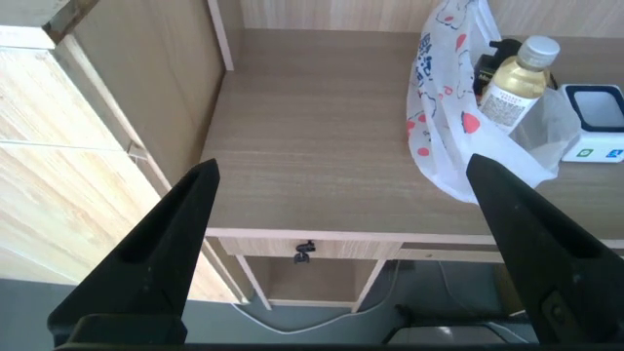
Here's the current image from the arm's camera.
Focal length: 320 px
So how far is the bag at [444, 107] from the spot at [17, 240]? 884 mm
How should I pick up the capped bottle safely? Grip it gently around the body, keep it upright, and make sure the cap is closed.
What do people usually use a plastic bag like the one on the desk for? It's normally used for carrying shopping or other small items.
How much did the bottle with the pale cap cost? I can't tell the bottle's price from the photo.
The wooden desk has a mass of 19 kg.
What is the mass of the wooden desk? 19 kg
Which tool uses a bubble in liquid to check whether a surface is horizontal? A spirit level
